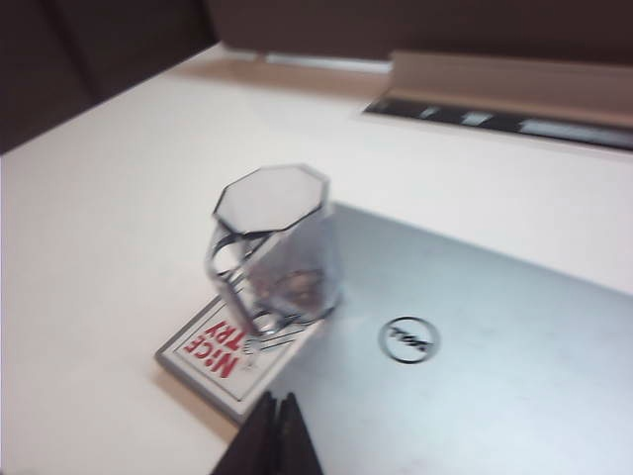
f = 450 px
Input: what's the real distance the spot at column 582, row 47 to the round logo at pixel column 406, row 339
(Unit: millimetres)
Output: 475
